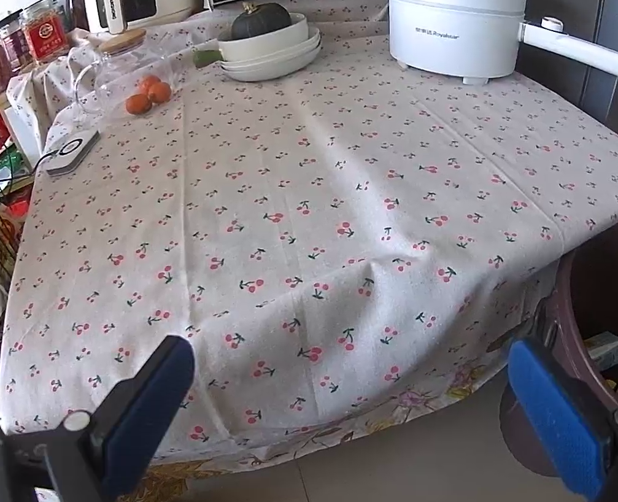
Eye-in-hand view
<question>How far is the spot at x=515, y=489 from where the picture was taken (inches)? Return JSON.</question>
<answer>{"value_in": 14.9}</answer>
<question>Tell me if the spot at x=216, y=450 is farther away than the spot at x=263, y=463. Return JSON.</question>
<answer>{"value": false}</answer>
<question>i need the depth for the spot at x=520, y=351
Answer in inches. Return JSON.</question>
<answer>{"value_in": 3.8}</answer>
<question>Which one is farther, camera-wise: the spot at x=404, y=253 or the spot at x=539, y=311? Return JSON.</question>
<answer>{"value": "spot at x=539, y=311"}</answer>
